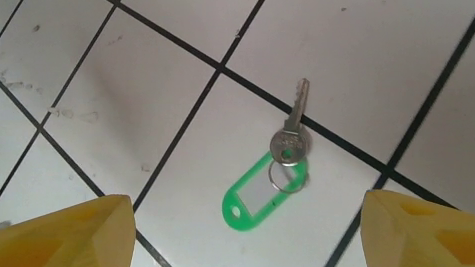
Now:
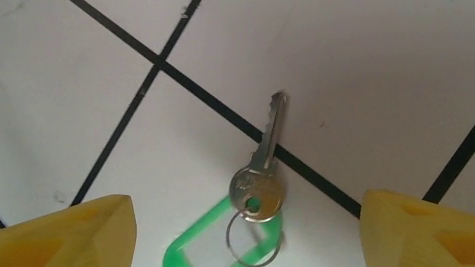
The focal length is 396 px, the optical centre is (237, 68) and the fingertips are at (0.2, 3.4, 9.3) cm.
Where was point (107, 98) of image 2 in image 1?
[182, 95]
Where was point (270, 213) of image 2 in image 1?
[299, 159]
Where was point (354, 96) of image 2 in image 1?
[352, 79]
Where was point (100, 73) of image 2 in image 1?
[177, 78]
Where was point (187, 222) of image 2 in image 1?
[240, 173]
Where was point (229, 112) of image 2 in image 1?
[268, 96]
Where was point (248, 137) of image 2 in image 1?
[281, 111]
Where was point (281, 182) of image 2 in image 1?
[305, 138]
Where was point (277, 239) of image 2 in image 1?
[304, 177]
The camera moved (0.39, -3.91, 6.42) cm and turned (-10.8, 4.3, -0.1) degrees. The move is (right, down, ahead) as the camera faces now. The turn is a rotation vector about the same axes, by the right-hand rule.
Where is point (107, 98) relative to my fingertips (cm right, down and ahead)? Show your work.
Same point in image 1: (182, 95)
Lens distortion: small
With the camera's turn undone = (182, 95) rotated by (10.8, -4.3, 0.1) degrees = (151, 20)
Parallax in y = 20 - 98 = -78 px
Pixels from centre = 20 - 68 = -48 px
Depth = (focal length * move down - pixels from centre * move ahead) / parallax = (396 * (-3.91) - (-48) * 6.42) / (-78) = (-1548.36 - (-308.16)) / (-78) = -1240.2 / (-78) = 15.9 cm
Right of the camera = (x - centre x) * depth / focal length = (107 - 237) * 15.9 / 396 = -5.2 cm
Down from the camera = (y - centre y) * depth / focal length = (98 - 68) * 15.9 / 396 = 1.2 cm
From the fingertips = (right, down, depth) - fingertips = (-5.2, 1.2, 15.9) - (0.2, 3.4, 9.3) = (-5.4, -2.2, 6.6) cm
Between the fingers? no
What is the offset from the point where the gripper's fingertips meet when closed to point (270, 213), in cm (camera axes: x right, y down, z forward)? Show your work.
Same point in image 1: (299, 159)
Lens distortion: small
With the camera's turn undone = (299, 159) rotated by (10.8, -4.3, 0.1) degrees = (268, 82)
Parallax in y = 82 - 213 = -131 px
Pixels from centre = 82 - 68 = 14 px
Depth = (focal length * move down - pixels from centre * move ahead) / parallax = (396 * (-3.91) - 14 * 6.42) / (-131) = (-1548.36 - 89.88) / (-131) = -1638.24 / (-131) = 12.5 cm
Right of the camera = (x - centre x) * depth / focal length = (270 - 237) * 12.5 / 396 = 1.0 cm
Down from the camera = (y - centre y) * depth / focal length = (213 - 68) * 12.5 / 396 = 4.6 cm
From the fingertips = (right, down, depth) - fingertips = (1.0, 4.6, 12.5) - (0.2, 3.4, 9.3) = (0.8, 1.2, 3.2) cm
Between the fingers? no
